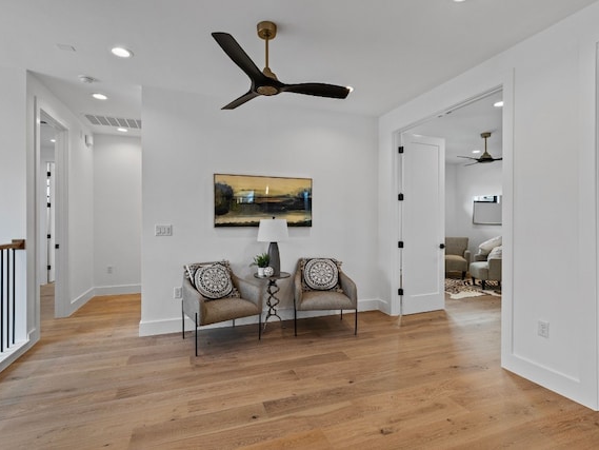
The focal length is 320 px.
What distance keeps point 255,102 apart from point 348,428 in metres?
3.44

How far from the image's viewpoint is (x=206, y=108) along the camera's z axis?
3.72 metres

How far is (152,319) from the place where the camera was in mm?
3539

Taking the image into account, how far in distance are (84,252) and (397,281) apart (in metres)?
4.55

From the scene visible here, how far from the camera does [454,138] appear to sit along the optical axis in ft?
19.1

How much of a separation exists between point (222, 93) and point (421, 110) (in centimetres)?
232

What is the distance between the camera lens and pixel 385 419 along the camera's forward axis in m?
2.04

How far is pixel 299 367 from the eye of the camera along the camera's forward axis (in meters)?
2.76

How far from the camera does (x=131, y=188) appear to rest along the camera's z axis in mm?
5382

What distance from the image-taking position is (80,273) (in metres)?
4.58

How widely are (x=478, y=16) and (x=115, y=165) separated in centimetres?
530

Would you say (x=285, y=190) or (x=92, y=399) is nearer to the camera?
(x=92, y=399)

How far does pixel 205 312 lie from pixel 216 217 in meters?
1.20

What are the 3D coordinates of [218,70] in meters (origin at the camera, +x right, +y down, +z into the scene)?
(-0.79, -1.50, 3.09)

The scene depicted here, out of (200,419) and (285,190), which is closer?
(200,419)

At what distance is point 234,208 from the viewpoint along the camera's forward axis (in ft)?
12.6

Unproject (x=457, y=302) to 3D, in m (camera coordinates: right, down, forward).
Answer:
(2.43, 1.20, 4.93)

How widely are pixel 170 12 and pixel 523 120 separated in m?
2.81

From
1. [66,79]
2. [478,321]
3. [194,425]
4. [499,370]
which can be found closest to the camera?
[194,425]

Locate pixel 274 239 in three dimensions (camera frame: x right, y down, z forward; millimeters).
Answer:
(-282, 162, 3545)

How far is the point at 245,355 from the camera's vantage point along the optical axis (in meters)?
3.00

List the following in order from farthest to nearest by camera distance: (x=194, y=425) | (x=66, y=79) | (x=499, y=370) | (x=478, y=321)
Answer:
(x=478, y=321)
(x=66, y=79)
(x=499, y=370)
(x=194, y=425)

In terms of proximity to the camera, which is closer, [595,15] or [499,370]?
[595,15]
